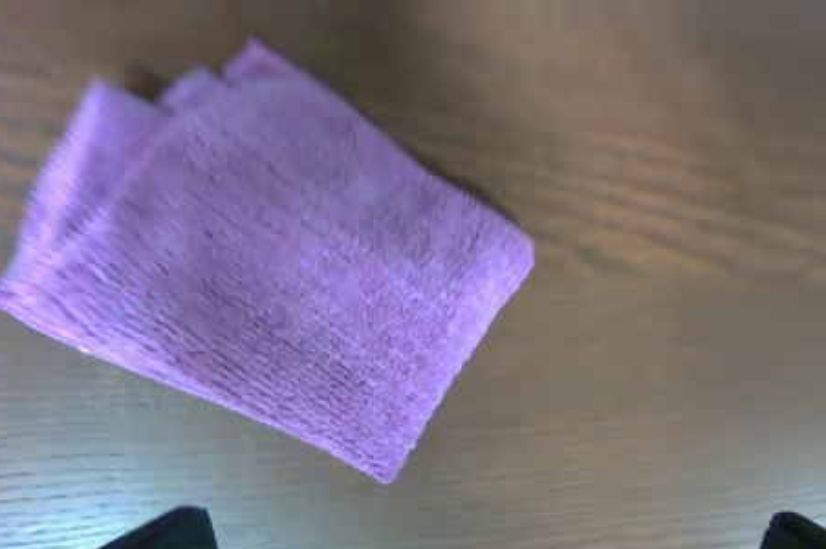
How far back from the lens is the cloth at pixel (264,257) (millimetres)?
around 204 mm
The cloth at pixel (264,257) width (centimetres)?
around 15.8 cm
